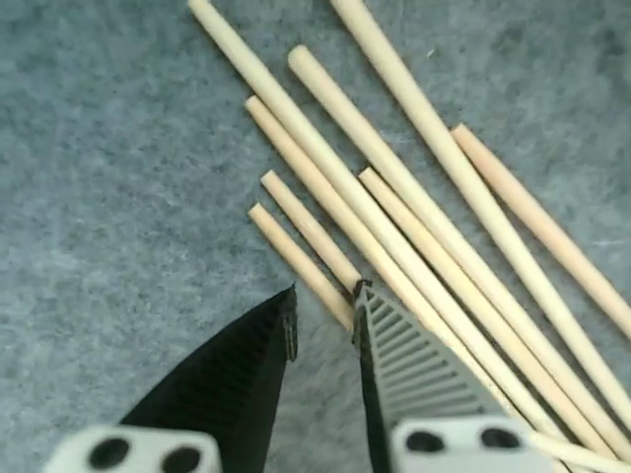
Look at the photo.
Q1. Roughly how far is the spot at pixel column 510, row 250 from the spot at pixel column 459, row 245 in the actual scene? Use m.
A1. 0.015

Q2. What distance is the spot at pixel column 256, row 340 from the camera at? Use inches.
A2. 4.2

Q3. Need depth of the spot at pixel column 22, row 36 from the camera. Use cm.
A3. 10.7

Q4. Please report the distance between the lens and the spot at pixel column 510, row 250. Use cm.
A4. 12.0

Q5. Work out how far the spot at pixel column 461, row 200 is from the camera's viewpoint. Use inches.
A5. 4.6

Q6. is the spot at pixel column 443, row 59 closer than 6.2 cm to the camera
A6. no

